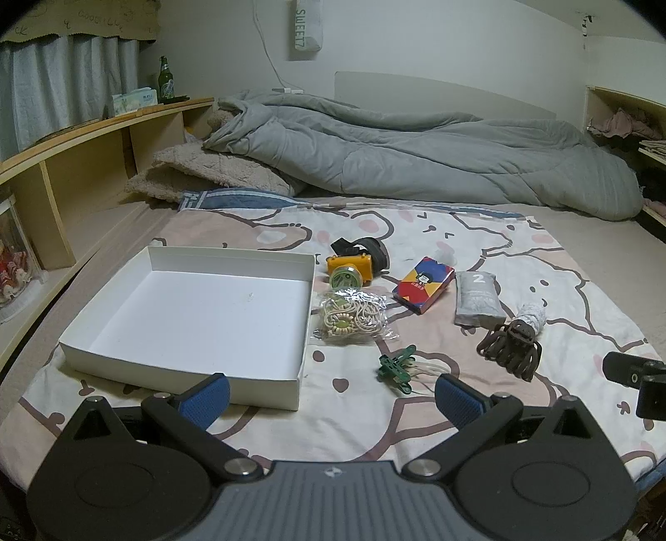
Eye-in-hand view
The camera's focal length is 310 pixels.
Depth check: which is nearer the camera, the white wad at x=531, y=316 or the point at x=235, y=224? the white wad at x=531, y=316
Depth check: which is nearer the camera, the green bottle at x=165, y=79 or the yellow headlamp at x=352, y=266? the yellow headlamp
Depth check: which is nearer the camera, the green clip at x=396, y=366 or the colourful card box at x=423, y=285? the green clip
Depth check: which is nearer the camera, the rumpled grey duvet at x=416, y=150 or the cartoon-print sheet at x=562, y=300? the cartoon-print sheet
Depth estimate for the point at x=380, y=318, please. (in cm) 40.3 centimetres
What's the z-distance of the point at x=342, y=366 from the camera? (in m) 0.376 metres
